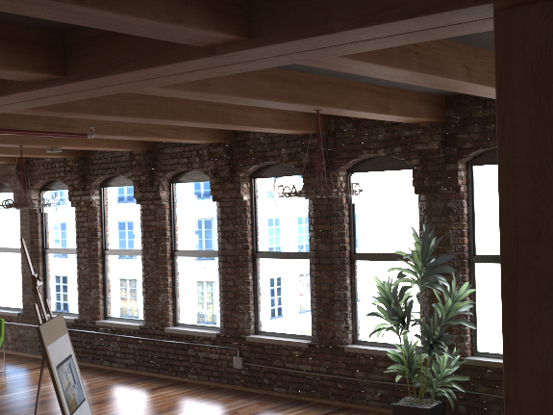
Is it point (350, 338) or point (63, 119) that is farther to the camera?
point (350, 338)

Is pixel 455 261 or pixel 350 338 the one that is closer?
pixel 455 261

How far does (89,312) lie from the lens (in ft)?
41.3

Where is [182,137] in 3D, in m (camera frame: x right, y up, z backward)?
(-1.12, 0.83, -10.03)

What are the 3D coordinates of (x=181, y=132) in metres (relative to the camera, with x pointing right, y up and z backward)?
(-1.13, 0.89, -10.02)

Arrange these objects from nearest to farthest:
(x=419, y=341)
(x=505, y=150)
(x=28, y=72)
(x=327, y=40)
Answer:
1. (x=505, y=150)
2. (x=327, y=40)
3. (x=28, y=72)
4. (x=419, y=341)

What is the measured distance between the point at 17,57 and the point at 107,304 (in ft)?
26.8

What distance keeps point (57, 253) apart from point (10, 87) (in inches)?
323

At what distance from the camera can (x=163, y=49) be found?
4.56 metres

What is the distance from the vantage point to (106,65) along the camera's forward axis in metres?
4.86

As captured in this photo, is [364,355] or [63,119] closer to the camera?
[63,119]

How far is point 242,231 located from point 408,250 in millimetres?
2276

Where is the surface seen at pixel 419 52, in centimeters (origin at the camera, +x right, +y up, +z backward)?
(91, 98, -549)

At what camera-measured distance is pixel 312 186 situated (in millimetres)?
6980

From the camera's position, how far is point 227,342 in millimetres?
10916

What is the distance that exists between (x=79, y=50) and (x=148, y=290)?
7.13 meters

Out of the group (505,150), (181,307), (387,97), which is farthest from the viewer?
(181,307)

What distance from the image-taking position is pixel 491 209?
8872 mm

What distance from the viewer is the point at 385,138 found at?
9.37m

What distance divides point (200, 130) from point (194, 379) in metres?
3.38

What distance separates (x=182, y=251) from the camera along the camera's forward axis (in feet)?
38.0

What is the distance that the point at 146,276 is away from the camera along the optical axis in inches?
466

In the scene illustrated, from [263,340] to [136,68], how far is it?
6321 mm
